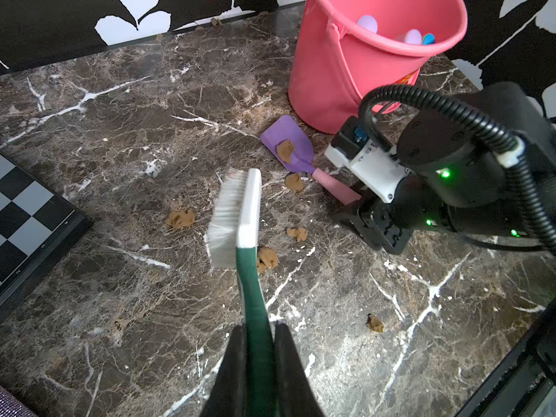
Please tell me whether the white brush @ x=233, y=212 or the bucket @ x=342, y=79 is farther from the camera. Tell me briefly.
Answer:
The bucket.
Please tell me whether point x=498, y=259 or point x=346, y=268 is farther from the camera. Tell me briefly.
Answer:
Point x=498, y=259.
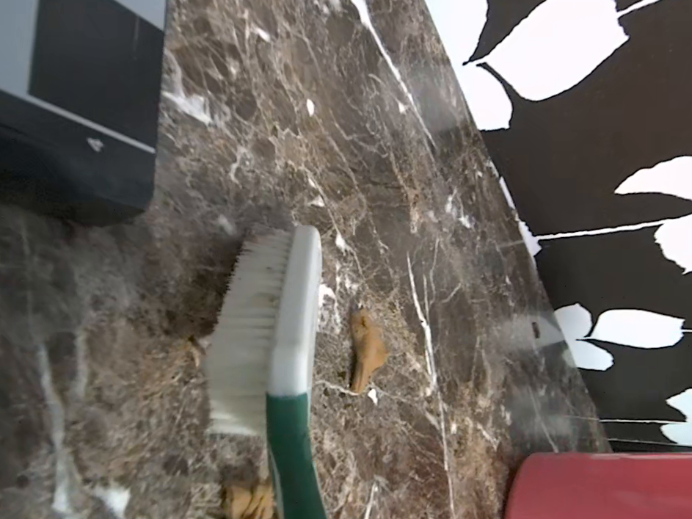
Please tell me whether the brush @ x=277, y=322 or point x=500, y=200 is farther from the camera. Tell me briefly.
Answer:
Point x=500, y=200.
Please tell me whether point x=37, y=112 or point x=572, y=35 is farther from the camera. Tell me briefly.
Answer:
Point x=572, y=35.
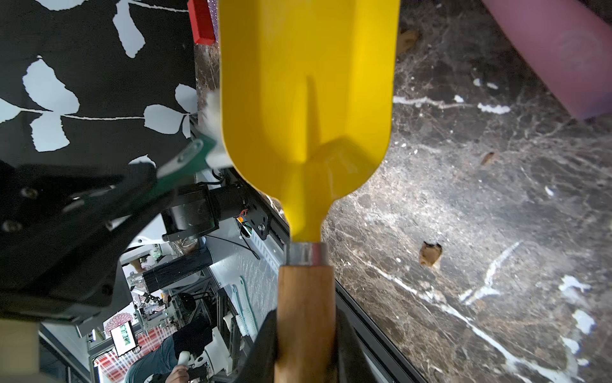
Please tell me whether point x=259, y=211 or the yellow hand trowel @ x=307, y=83 is farther from the camera. Tell me briefly.
Answer:
Point x=259, y=211.
Please tell me whether point x=69, y=87 or point x=408, y=182 is farther from the camera. Tell me briefly.
Answer:
Point x=69, y=87.
